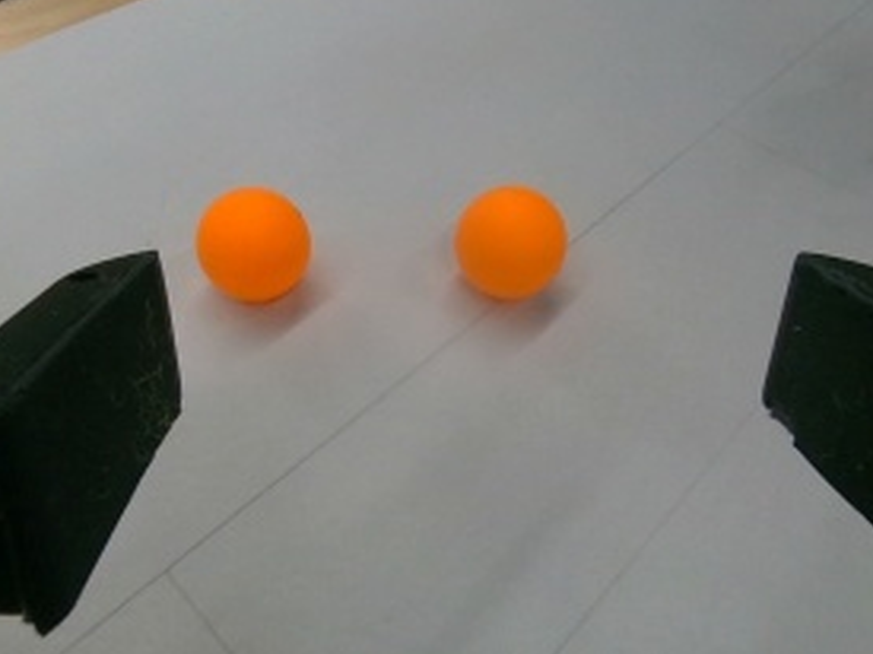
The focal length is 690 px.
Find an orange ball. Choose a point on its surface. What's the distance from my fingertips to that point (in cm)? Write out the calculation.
Where the fingertips would meet: at (458, 316), depth ≈ 10.8 cm
Orange ball: at (252, 239), depth ≈ 23.1 cm
Forward = object depth − fingertip depth = 23.1 − 10.8 = 12.3 cm
Right of the fingertips ≈ -6.4 cm
Down from the fingertips ≈ -3.1 cm
Distance = √(forward² + right² + down²) = √(12.3² + (-6.4)² + (-3.1)²) = 14.2 cm
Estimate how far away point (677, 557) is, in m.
0.198
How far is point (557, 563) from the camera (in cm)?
19.7
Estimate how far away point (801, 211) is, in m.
0.293
